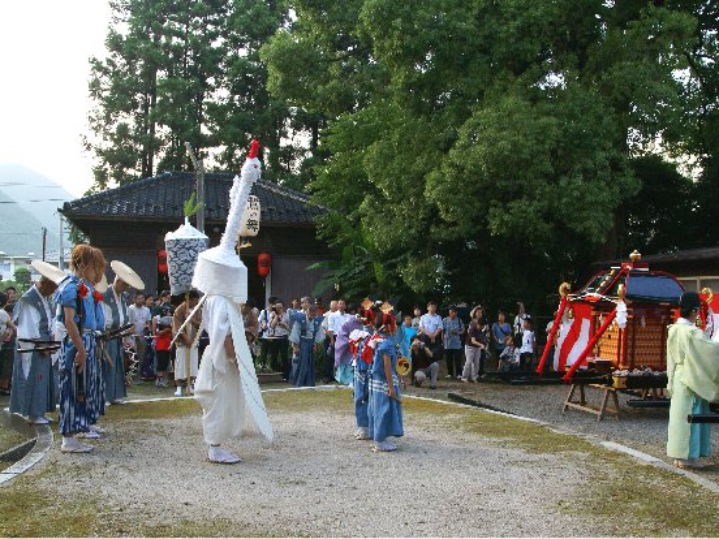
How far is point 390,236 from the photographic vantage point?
1940 centimetres

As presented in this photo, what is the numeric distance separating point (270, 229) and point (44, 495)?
60.6 ft

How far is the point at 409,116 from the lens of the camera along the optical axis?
1938 centimetres

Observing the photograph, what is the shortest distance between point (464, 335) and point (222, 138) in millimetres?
13724

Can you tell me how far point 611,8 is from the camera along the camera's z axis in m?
19.1

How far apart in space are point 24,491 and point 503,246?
1577 centimetres

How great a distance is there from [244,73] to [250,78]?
0.49 m

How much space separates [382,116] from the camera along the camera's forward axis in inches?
820

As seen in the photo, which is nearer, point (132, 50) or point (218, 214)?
point (218, 214)

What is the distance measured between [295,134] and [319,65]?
958cm

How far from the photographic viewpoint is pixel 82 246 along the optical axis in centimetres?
857

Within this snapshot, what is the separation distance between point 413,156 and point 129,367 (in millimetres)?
7637

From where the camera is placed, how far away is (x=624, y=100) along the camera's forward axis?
59.8 ft

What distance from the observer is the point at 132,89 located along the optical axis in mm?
30598

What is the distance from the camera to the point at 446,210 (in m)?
18.6

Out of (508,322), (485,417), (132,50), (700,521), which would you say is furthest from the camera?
(132,50)

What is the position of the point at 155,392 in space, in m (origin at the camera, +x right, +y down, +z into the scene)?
(-3.63, 2.19, 15.18)

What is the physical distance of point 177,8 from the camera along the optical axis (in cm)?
3084

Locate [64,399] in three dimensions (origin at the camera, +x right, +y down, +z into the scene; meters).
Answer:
(-2.88, 1.26, 8.32)

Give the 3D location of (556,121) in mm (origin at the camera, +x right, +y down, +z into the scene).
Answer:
(4005, -3000, 17257)

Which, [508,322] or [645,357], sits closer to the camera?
[645,357]

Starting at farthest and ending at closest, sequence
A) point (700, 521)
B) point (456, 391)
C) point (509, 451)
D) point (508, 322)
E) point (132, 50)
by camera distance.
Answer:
point (132, 50), point (508, 322), point (456, 391), point (509, 451), point (700, 521)

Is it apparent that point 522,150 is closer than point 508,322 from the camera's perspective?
Yes
